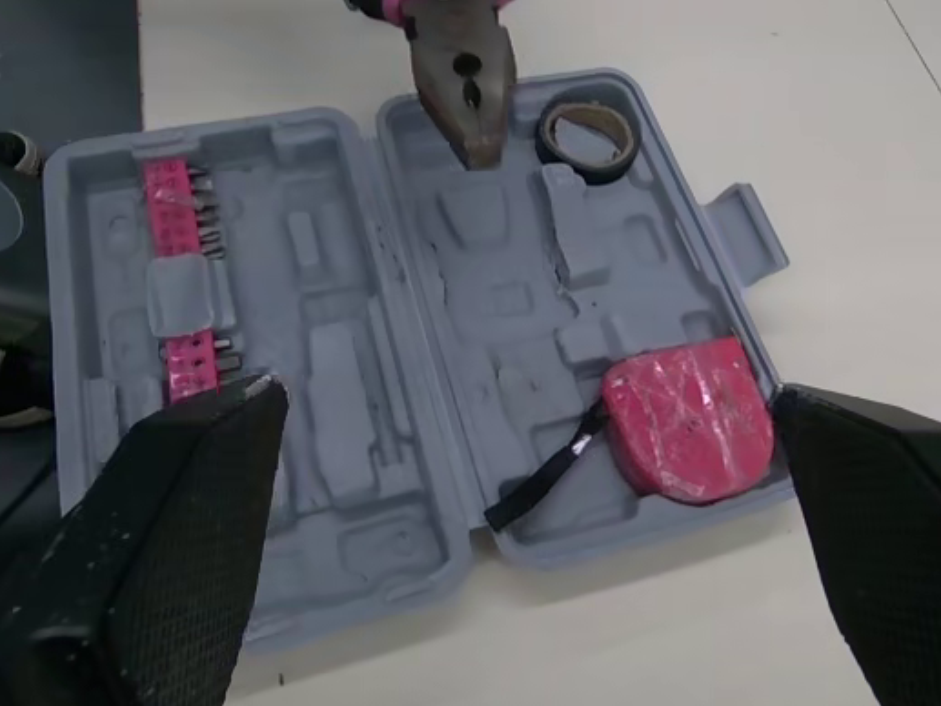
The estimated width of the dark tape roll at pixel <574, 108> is 44 millimeters.
